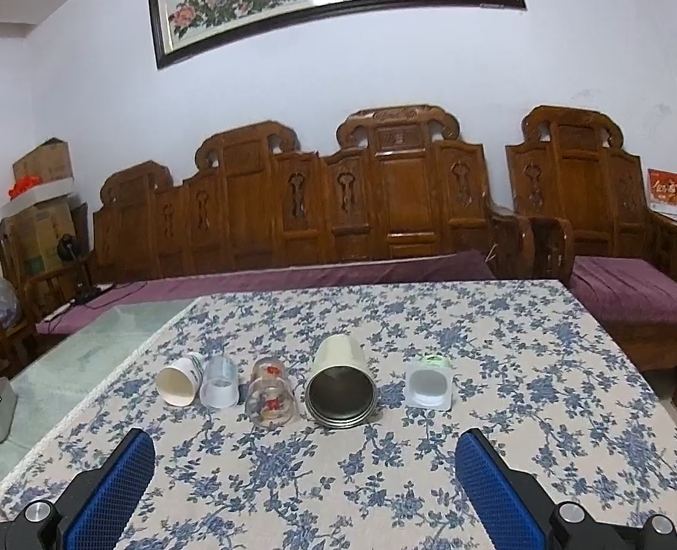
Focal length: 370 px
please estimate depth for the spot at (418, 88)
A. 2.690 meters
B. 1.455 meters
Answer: B
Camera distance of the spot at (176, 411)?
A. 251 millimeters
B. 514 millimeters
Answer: B
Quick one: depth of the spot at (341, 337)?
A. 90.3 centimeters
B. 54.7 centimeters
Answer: B
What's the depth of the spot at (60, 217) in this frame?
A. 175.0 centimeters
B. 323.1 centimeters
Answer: A
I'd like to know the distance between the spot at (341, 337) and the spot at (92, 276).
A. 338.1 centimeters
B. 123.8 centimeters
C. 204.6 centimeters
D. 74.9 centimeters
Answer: C
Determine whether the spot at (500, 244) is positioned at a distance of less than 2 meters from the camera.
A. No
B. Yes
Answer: B
